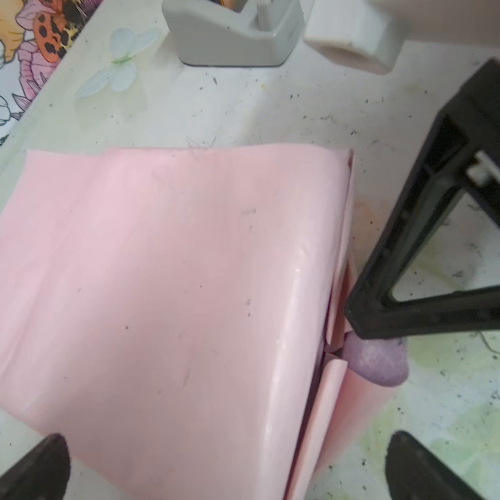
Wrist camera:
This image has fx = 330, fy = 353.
- Give the distance from the end effector fingertips to the grey tape dispenser at (228,26).
- approx. 0.294 meters
- From the wrist cam's point of view, where is the paper at (153,298) relative to the gripper's aim, horizontally and vertically?
- left 0.031 meters / up 0.014 meters
- If we only count the gripper's forward direction, how far is the paper at (153,298) from the fingertips?
- approx. 0.058 meters
